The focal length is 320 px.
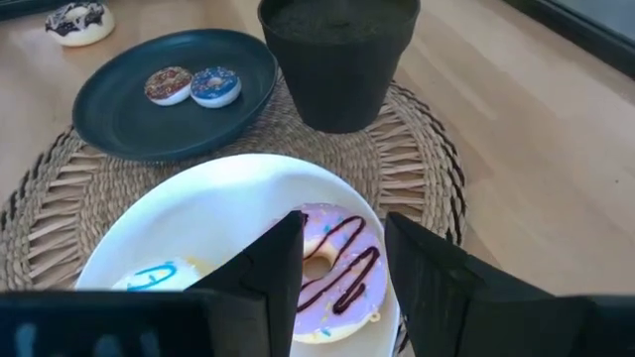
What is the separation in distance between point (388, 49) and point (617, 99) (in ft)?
0.808

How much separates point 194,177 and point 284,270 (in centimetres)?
20.0

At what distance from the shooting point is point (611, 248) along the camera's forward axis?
218mm

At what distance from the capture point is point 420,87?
33.2cm

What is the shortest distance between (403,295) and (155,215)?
0.680 feet

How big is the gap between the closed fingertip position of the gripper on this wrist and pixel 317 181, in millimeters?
131

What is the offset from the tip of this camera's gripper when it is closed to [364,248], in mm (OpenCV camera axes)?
(17, 23, 79)

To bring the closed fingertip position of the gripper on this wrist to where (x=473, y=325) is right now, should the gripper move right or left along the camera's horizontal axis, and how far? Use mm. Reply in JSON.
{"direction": "right", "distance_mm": 18}

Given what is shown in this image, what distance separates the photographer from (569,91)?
1.027 ft

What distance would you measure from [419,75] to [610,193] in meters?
0.194

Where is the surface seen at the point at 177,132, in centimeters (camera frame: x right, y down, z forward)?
(-13.0, -4.1, 29.9)

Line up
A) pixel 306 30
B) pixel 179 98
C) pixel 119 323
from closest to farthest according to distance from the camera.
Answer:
pixel 119 323
pixel 306 30
pixel 179 98

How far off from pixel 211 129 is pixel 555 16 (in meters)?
0.409

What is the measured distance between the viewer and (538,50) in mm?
358

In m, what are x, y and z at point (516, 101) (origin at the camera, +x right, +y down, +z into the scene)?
(0.191, -0.073, 0.310)

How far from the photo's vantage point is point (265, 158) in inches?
9.86

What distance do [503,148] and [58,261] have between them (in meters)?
0.365

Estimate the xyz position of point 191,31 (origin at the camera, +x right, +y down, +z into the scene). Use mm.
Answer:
(-143, -166, 368)

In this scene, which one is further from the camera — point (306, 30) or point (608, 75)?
point (608, 75)

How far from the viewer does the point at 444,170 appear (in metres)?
0.262

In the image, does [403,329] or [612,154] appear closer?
[403,329]

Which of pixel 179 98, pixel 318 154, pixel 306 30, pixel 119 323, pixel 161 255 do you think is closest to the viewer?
pixel 119 323

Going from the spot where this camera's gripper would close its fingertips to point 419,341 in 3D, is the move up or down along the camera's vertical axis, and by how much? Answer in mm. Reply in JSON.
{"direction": "down", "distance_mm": 23}

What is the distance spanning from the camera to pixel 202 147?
26.6 cm

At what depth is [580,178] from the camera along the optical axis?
0.253 meters

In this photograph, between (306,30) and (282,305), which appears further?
(306,30)

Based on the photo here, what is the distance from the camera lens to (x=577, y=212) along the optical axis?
0.235 m
